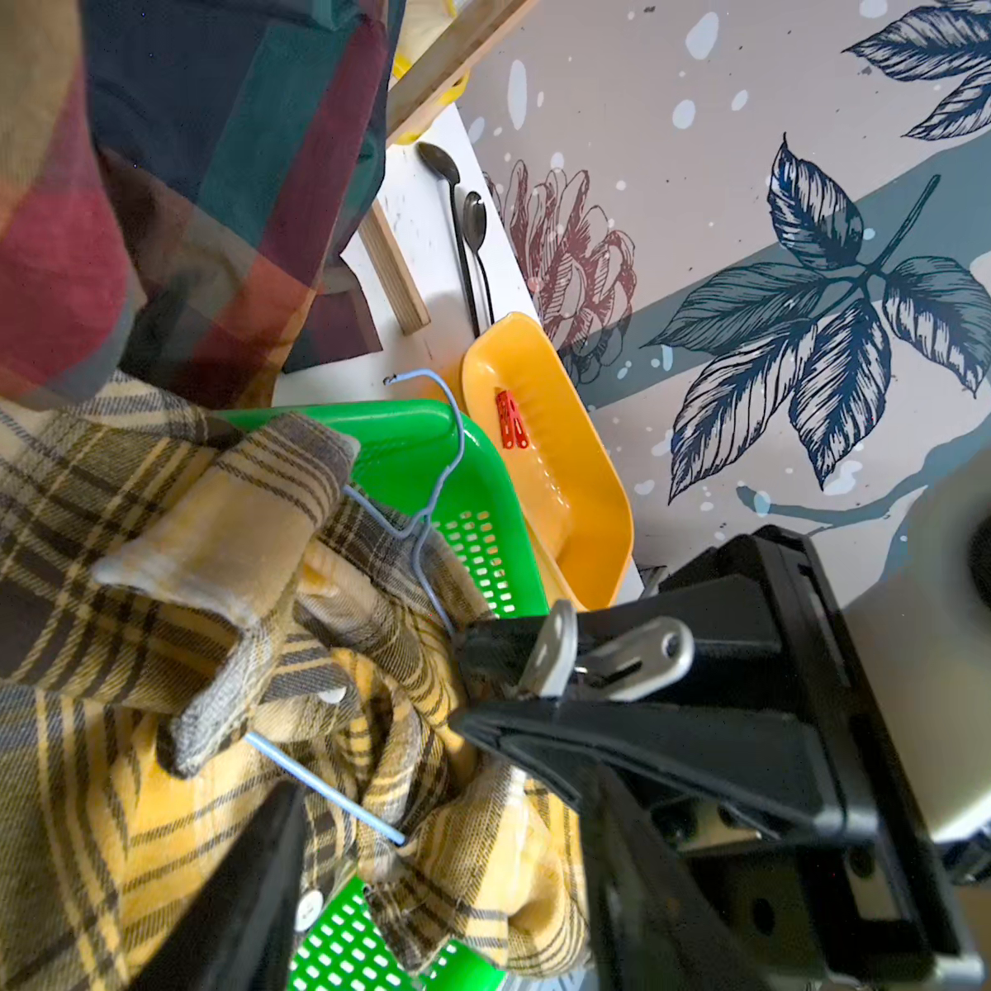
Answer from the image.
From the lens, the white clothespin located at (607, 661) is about 137 mm away.
